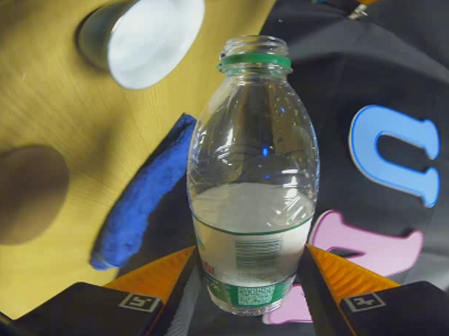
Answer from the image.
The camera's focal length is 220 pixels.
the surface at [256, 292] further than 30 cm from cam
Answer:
Nope
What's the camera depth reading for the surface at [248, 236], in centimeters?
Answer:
9.5 cm
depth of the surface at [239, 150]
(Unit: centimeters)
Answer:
9.1 cm
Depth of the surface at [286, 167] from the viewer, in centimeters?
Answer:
9.1 cm
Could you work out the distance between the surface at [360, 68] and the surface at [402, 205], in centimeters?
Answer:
46.9 cm
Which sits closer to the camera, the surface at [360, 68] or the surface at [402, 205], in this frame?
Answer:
The surface at [402, 205]
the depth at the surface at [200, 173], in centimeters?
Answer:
10.0 cm
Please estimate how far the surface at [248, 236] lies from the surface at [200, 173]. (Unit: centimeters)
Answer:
3.9 cm
